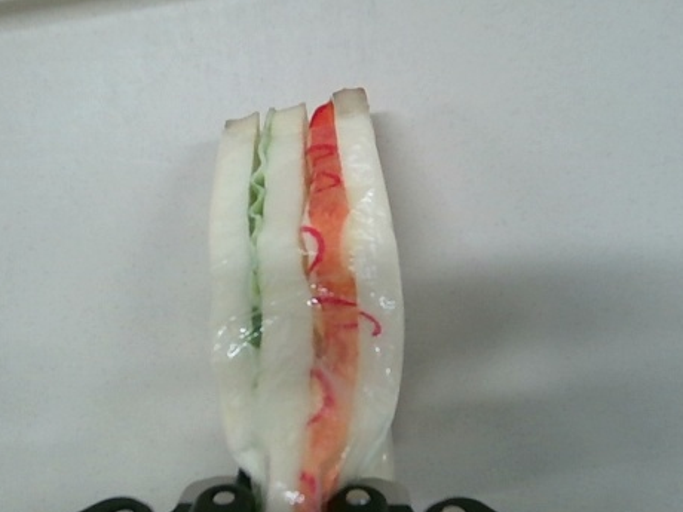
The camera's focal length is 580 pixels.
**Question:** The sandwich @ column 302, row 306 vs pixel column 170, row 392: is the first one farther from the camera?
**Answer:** No.

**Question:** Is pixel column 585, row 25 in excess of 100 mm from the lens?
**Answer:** Yes.

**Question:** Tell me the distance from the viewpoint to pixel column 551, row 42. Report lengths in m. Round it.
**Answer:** 0.21 m.

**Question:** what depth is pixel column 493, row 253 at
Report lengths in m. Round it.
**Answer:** 0.22 m.

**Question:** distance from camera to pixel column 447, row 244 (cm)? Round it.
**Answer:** 22 cm.

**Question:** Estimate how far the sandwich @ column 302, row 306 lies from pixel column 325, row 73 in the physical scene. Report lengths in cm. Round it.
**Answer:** 11 cm.

